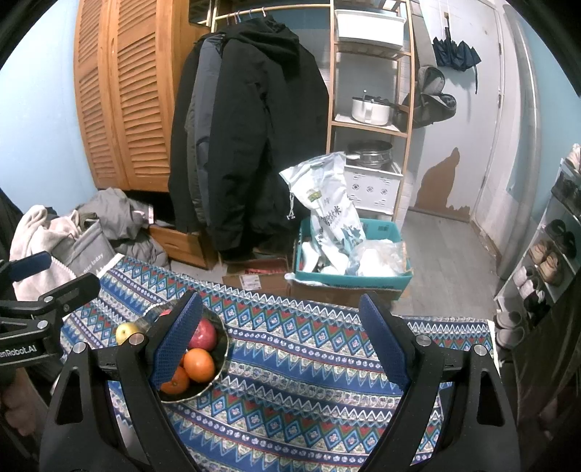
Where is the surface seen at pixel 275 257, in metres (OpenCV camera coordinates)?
(-0.025, 0.097, 0.947)

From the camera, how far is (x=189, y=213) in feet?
2.432

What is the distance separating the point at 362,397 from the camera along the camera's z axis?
321 millimetres

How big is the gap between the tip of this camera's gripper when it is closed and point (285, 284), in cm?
74.2

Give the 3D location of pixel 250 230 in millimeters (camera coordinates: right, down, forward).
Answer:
(-109, -18, 802)

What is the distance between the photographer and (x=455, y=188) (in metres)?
1.315

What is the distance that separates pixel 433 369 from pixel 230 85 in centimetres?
66.9

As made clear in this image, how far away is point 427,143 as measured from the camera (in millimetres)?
1217

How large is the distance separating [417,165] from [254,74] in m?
0.876

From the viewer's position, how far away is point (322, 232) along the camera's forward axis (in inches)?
25.61

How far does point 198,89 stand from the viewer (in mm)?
533

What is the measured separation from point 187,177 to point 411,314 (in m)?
1.056

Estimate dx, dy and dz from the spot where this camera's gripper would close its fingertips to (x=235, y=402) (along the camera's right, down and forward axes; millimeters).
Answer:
(-80, 253, 174)

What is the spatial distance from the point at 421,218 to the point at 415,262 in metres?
0.552

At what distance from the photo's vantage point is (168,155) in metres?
0.726

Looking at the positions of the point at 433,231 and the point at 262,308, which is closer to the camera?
the point at 262,308

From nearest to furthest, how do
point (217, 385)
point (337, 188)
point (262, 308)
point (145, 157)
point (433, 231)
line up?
point (217, 385), point (262, 308), point (337, 188), point (145, 157), point (433, 231)

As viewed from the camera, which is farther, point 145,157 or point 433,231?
point 433,231

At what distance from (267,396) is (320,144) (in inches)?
29.01

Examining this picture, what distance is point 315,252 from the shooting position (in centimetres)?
69.7

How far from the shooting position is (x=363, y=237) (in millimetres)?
711

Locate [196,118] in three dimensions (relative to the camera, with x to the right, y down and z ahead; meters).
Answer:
(-0.246, -0.337, 0.555)

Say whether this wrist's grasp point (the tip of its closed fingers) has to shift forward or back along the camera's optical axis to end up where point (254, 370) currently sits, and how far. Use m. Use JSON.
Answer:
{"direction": "forward", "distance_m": 0.224}

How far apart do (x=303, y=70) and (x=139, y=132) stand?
683 millimetres

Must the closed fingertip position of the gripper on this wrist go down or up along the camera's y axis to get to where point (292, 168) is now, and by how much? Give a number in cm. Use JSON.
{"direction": "up", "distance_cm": 21.3}

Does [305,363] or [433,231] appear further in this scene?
[433,231]

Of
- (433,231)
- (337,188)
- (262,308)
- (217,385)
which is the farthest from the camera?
(433,231)
